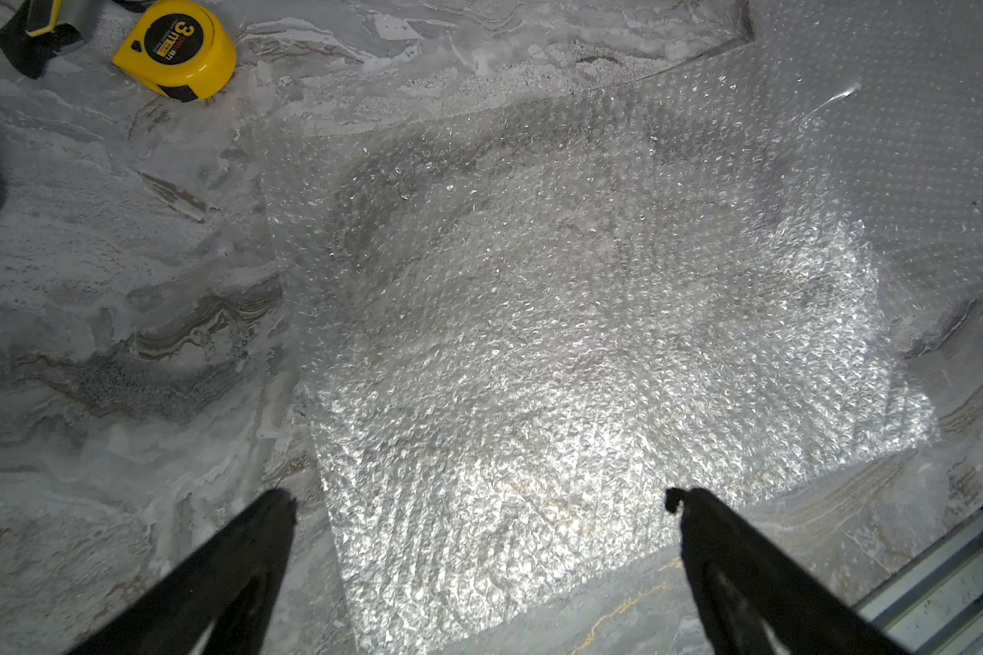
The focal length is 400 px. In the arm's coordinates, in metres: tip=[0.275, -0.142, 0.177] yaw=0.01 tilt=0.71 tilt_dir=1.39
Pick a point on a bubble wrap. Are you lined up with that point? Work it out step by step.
Bubble wrap: pixel (589, 319)
Going straight down, the gripper lands at: (451, 439)
Error right in the image ~ 0.096 m
Error up in the image ~ 0.074 m
Image right, in the arm's axes = (cos(yaw), sin(yaw)) = (cos(0.01), sin(0.01)) = (1.000, 0.010)
Image up, in the arm's axes = (-sin(yaw), cos(yaw)) = (-0.010, 1.000)
Move = error right * image right + error up * image up = 0.096 * (1.000, 0.010) + 0.074 * (-0.010, 1.000) = (0.095, 0.075) m
Goal = tip + move = (0.275, -0.142) + (0.095, 0.075) = (0.370, -0.067) m
Length of the move = sqrt(0.095**2 + 0.075**2) = 0.121 m
Lined up (within 0.02 m)? 0.121 >= 0.02, so no
